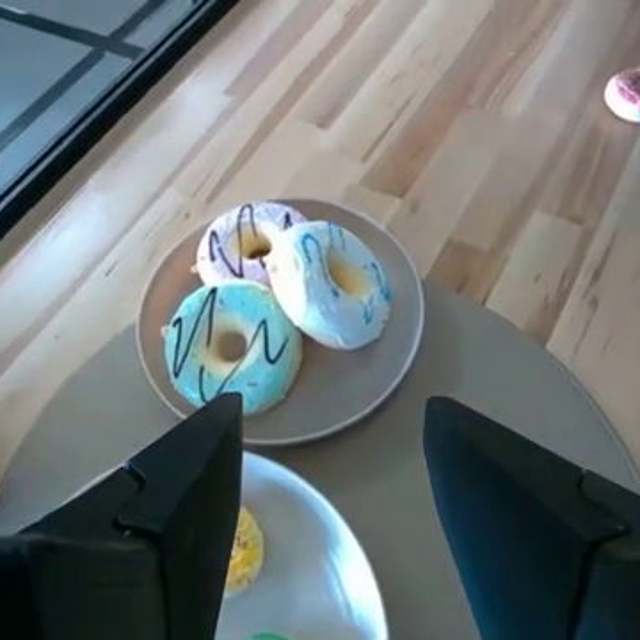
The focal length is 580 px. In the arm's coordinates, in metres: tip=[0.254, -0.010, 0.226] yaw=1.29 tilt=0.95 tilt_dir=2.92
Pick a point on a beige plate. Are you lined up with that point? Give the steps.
Beige plate: at (345, 379)
Going straight down, the gripper lands at: (347, 606)
Offset right in the image: about 0.005 m
Offset up in the image: about 0.130 m
Image right, in the arm's axes = (cos(yaw), sin(yaw)) = (cos(1.29), sin(1.29)) = (0.277, 0.961)
Image up, in the arm's axes = (-sin(yaw), cos(yaw)) = (-0.961, 0.277)
Move = offset right * image right + offset up * image up = 0.005 * (0.277, 0.961) + 0.130 * (-0.961, 0.277) = (-0.124, 0.041) m
Goal = tip + move = (0.254, -0.010) + (-0.124, 0.041) = (0.130, 0.031) m
Distance to move = sqrt((-0.124)^2 + 0.041^2) = 0.131 m
Lined up (within 0.02 m)? 0.131 >= 0.02, so no
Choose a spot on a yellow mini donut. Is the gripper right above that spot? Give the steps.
Yellow mini donut: at (246, 559)
Going straight down, the gripper lands at: (347, 606)
Offset right in the image: about -0.051 m
Offset up in the image: about 0.022 m
Image right, in the arm's axes = (cos(yaw), sin(yaw)) = (cos(1.29), sin(1.29)) = (0.277, 0.961)
Image up, in the arm's axes = (-sin(yaw), cos(yaw)) = (-0.961, 0.277)
Move = offset right * image right + offset up * image up = -0.051 * (0.277, 0.961) + 0.022 * (-0.961, 0.277) = (-0.035, -0.043) m
Goal = tip + move = (0.254, -0.010) + (-0.035, -0.043) = (0.219, -0.053) m
Distance to move = sqrt((-0.035)^2 + (-0.043)^2) = 0.055 m
Lined up (within 0.02 m)? 0.055 >= 0.02, so no
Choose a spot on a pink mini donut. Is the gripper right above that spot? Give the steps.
Pink mini donut: at (239, 239)
Going straight down, the gripper lands at: (347, 606)
Offset right in the image: about -0.063 m
Offset up in the image: about 0.227 m
Image right, in the arm's axes = (cos(yaw), sin(yaw)) = (cos(1.29), sin(1.29)) = (0.277, 0.961)
Image up, in the arm's axes = (-sin(yaw), cos(yaw)) = (-0.961, 0.277)
Move = offset right * image right + offset up * image up = -0.063 * (0.277, 0.961) + 0.227 * (-0.961, 0.277) = (-0.236, 0.002) m
Goal = tip + move = (0.254, -0.010) + (-0.236, 0.002) = (0.018, -0.008) m
Distance to move = sqrt((-0.236)^2 + 0.002^2) = 0.236 m
Lined up (within 0.02 m)? 0.236 >= 0.02, so no
